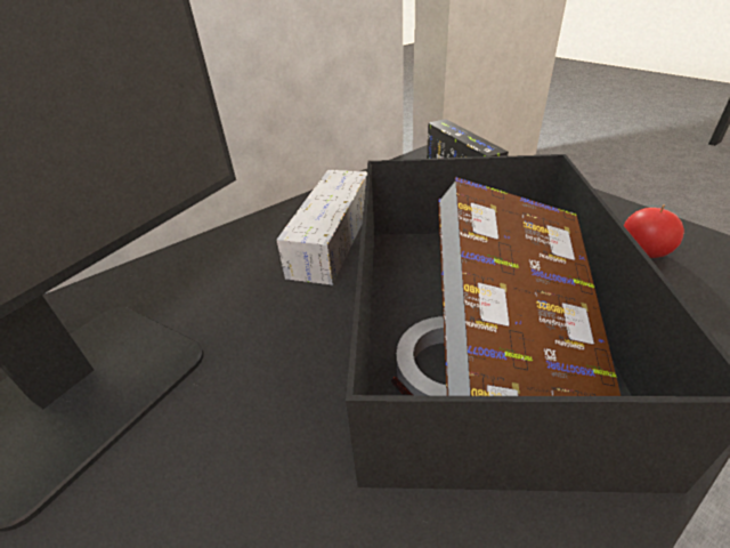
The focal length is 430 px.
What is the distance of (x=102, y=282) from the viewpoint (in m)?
0.593

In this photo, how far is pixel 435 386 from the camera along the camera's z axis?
1.296 feet

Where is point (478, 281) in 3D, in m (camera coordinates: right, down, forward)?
(0.098, 0.006, 0.366)

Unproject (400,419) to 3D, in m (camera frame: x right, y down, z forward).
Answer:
(0.024, 0.099, 0.289)

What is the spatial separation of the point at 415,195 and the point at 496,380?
337mm

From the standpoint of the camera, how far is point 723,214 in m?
2.114

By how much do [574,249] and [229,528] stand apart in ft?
1.311

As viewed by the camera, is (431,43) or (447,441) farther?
(431,43)

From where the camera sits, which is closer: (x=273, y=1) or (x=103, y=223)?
(x=103, y=223)

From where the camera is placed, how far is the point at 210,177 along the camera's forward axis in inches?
19.95

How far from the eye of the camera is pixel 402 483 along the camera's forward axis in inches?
13.60

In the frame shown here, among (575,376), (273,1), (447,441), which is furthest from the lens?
(273,1)

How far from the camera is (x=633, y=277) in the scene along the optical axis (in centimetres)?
39.7

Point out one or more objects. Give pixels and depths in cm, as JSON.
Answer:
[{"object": "book", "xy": [518, 299], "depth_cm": 37.2}, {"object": "box", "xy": [324, 228], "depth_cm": 54.9}]

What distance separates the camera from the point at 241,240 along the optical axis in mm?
659

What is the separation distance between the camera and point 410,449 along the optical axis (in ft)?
1.025

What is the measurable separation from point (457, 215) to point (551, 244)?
0.104 m

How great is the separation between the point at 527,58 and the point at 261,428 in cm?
234.4
